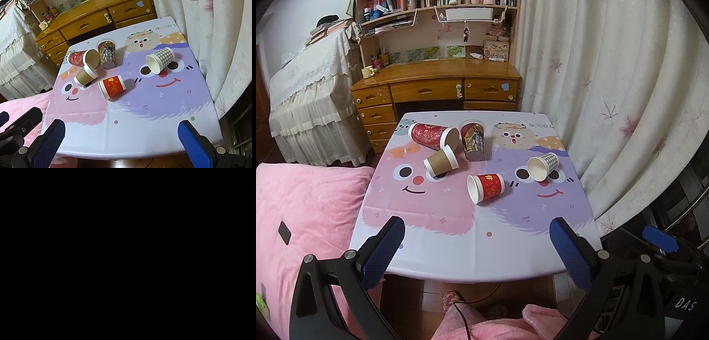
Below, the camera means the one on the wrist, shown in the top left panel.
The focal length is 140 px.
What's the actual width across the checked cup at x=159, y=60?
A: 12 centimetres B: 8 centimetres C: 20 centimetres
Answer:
B
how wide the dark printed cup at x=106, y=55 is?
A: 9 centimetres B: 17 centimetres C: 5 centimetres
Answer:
A
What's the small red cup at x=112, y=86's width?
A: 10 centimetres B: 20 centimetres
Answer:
A
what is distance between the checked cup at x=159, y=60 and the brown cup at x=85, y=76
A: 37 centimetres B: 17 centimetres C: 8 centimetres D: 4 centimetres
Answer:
A
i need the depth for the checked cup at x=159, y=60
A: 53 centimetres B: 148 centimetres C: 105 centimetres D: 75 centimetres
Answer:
A
